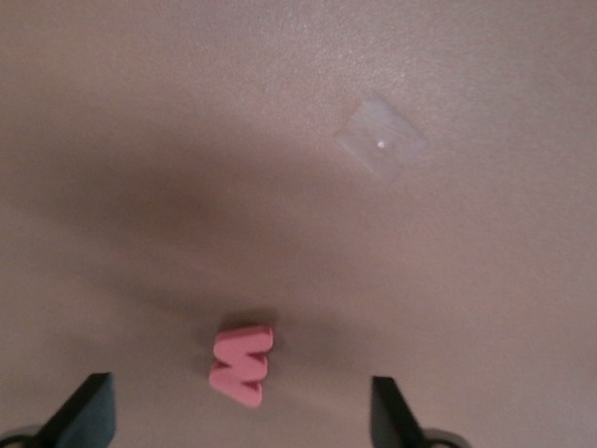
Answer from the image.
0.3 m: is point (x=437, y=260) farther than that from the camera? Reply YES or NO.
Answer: NO
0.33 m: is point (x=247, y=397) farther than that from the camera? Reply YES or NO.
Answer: NO
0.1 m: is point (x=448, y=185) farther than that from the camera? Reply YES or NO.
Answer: YES
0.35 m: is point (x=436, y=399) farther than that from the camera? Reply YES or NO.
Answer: NO
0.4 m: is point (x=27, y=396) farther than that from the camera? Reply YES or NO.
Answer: NO
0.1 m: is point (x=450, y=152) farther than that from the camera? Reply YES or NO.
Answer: YES
